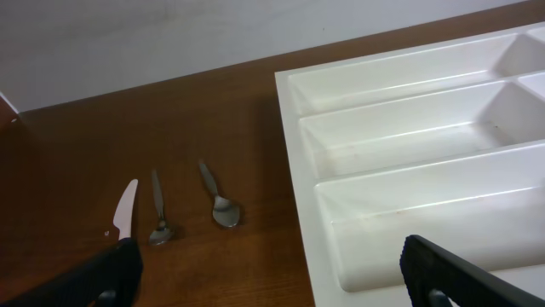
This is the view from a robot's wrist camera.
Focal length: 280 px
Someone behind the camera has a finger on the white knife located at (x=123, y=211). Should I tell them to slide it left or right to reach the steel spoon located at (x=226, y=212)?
right

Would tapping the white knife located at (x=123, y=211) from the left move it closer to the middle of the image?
yes

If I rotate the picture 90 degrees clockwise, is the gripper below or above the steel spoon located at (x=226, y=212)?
below

